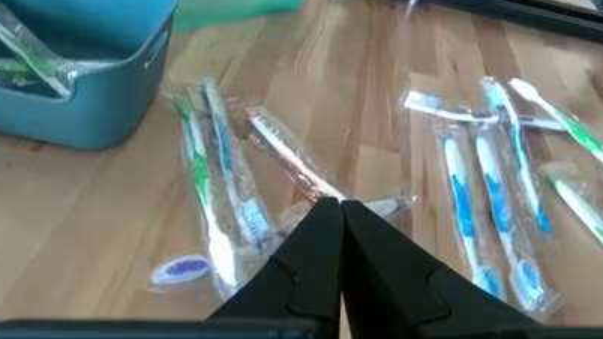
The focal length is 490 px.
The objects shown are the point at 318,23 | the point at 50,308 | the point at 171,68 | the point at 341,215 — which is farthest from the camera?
the point at 318,23

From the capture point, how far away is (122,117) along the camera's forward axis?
0.33 m

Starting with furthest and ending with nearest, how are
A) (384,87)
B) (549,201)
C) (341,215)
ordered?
(384,87) → (549,201) → (341,215)

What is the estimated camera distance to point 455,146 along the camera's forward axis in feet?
1.38

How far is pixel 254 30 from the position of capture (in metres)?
0.52

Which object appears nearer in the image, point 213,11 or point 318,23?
point 213,11

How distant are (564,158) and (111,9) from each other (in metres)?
0.42

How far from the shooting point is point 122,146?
13.84 inches

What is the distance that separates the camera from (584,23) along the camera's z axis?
664 millimetres

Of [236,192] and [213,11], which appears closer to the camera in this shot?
[236,192]

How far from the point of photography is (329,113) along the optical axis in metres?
0.43

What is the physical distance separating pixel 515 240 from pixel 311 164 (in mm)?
155

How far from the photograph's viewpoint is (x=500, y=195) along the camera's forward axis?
1.234 feet

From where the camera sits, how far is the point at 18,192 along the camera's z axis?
0.30 m

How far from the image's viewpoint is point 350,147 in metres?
0.40

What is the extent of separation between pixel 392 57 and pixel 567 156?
7.87 inches

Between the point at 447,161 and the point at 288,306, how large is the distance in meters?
0.36

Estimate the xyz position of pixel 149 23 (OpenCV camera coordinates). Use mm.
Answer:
(-128, -122, 398)

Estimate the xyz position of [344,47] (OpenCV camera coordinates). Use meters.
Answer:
(0.046, -0.134, 0.527)

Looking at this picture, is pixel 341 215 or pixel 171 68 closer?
pixel 341 215

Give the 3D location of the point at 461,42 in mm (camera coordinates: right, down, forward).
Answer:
(194, -155, 587)

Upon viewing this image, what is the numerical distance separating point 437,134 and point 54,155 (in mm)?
311

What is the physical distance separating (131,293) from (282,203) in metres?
0.12
